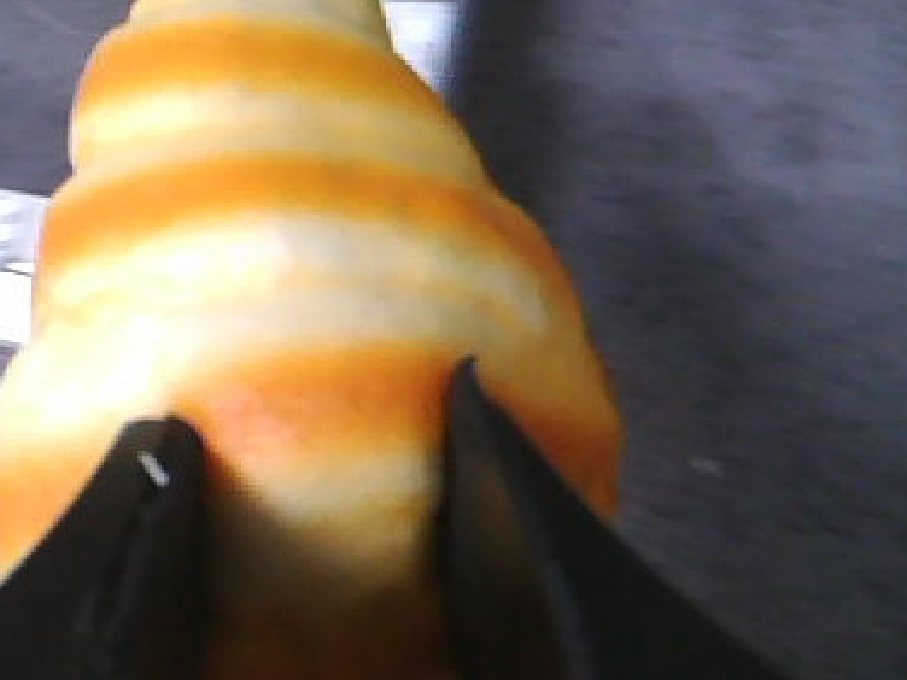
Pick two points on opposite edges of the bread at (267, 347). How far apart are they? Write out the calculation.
True size ≈ 6.3 cm
Opposite edges: (38, 284), (619, 444)
Size in pixels = √((619 − 38)² + (444 − 284)²) = 603 px
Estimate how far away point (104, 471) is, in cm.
10.0
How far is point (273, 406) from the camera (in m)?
0.102
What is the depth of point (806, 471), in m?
0.234
